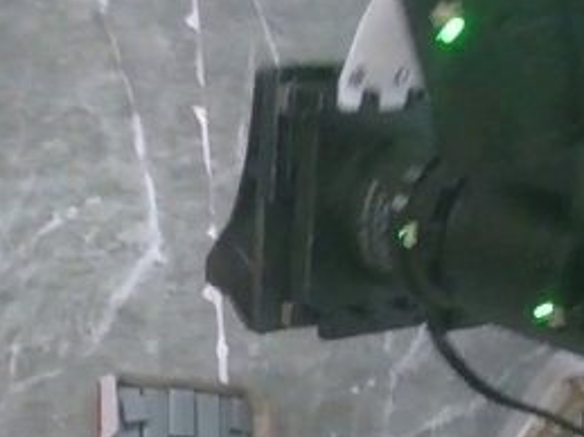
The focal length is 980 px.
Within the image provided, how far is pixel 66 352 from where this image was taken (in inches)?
19.16

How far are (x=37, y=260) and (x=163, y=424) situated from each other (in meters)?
0.115

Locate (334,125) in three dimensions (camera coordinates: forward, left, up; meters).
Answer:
(0.351, -0.013, 0.031)

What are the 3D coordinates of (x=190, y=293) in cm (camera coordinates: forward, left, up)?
(52.6, 5.6, -4.1)

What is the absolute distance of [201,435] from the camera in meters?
0.477

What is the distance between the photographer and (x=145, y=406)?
1.550 ft

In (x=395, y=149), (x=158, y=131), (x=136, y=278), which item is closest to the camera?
(x=395, y=149)

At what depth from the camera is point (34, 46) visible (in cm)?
59.2

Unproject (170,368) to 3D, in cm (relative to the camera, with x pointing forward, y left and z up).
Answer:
(49.8, 6.3, -7.7)

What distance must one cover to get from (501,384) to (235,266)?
7.89 inches

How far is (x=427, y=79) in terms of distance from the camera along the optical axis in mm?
271

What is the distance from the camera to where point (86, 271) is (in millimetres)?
516

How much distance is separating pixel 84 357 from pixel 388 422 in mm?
162

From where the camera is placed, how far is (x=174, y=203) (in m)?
0.555

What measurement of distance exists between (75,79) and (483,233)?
354 mm

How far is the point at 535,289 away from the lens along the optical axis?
282mm

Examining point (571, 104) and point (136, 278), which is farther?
point (136, 278)

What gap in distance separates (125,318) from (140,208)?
2.81 inches

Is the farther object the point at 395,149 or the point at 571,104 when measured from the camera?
the point at 395,149

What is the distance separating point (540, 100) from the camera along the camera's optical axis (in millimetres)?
258

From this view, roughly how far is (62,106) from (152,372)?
6.97 inches

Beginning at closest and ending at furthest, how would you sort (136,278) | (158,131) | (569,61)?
(569,61) < (136,278) < (158,131)
